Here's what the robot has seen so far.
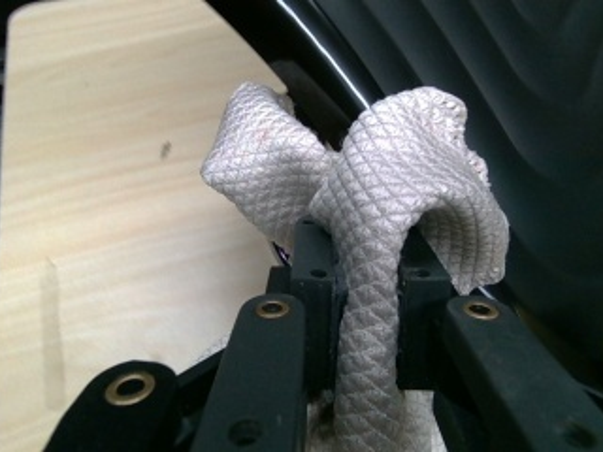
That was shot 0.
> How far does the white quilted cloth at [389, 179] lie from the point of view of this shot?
8.5 cm
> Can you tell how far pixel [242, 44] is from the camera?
35.7 cm
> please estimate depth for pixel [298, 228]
9.8 cm
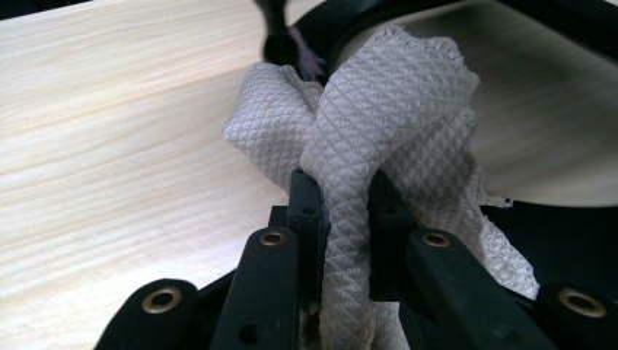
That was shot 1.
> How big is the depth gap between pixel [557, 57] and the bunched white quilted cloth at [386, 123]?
11.2 cm
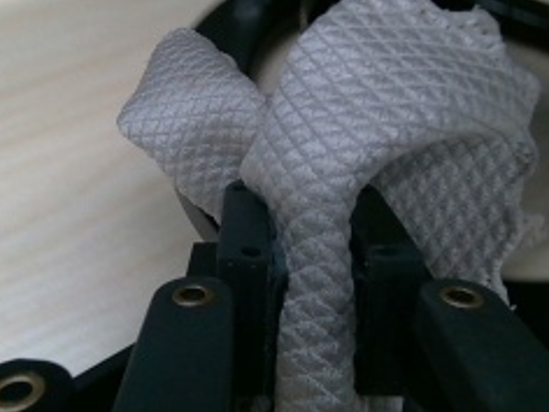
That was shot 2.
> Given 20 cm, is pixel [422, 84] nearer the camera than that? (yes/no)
yes
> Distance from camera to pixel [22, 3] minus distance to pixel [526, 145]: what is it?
17.6 cm
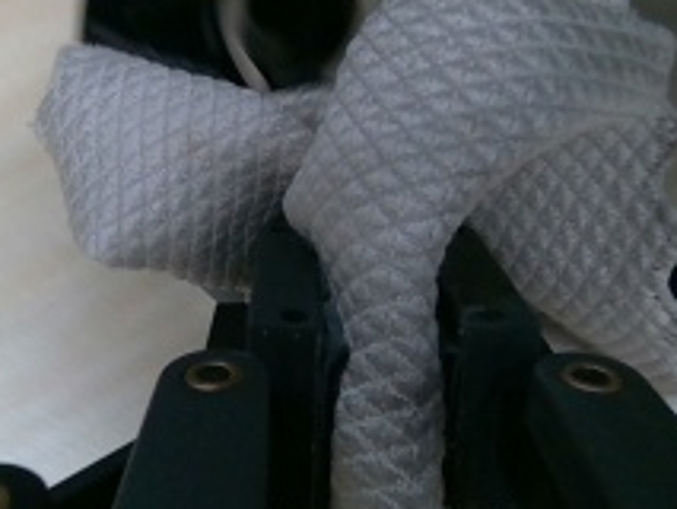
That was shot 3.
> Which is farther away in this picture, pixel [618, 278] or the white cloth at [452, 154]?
pixel [618, 278]
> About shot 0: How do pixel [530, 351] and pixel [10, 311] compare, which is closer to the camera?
pixel [530, 351]
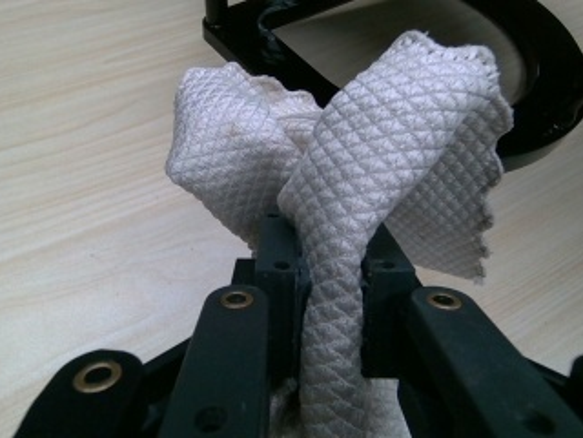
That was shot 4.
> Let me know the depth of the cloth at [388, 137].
8.3 cm
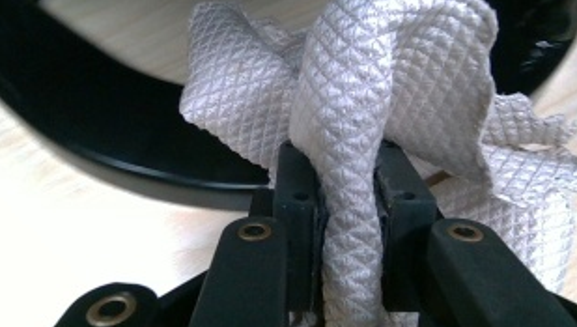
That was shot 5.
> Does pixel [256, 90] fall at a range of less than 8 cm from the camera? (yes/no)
no
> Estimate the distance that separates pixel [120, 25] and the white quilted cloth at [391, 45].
14.5 cm
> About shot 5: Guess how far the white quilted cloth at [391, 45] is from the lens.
8.1 cm
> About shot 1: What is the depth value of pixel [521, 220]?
11.9 cm
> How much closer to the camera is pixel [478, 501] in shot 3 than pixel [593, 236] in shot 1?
3.6 cm
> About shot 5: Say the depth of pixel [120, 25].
18.2 cm
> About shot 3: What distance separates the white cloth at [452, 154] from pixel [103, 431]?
9.3 cm
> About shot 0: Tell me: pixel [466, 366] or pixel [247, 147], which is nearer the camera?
pixel [466, 366]
